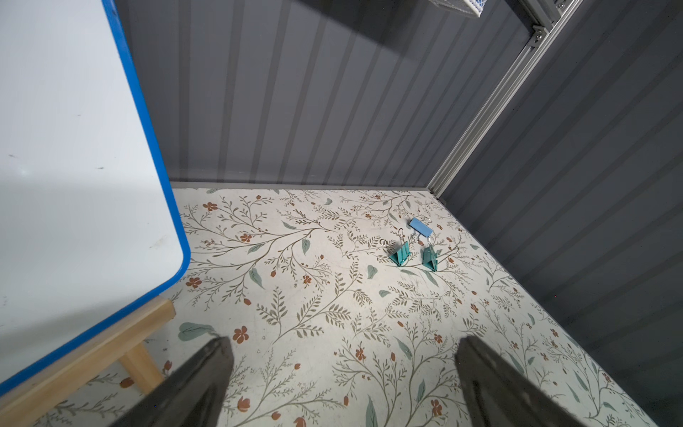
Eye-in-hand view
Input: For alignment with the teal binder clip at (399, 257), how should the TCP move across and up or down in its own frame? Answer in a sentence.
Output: Go 106 mm to the right and 177 mm down.
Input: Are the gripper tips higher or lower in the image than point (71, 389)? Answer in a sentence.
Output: In the image, the gripper tips appear higher than point (71, 389).
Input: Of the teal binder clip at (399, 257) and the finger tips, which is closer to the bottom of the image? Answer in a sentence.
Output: The finger tips are closer to the bottom edge than the teal binder clip at (399, 257).
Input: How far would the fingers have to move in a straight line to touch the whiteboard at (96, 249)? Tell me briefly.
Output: 156 mm.
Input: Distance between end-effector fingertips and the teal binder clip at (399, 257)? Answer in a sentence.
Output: It measures 360 mm.
